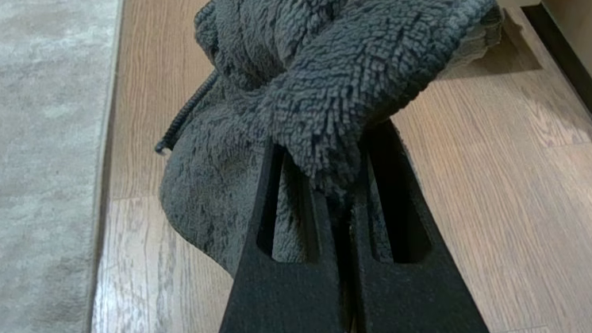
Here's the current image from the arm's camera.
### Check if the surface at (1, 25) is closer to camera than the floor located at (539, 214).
no

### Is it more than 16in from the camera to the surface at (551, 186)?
yes

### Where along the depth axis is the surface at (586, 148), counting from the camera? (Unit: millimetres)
933mm

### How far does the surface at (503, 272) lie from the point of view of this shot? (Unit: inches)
31.5in

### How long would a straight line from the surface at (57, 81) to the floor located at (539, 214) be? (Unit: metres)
0.919m

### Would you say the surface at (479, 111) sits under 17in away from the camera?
no

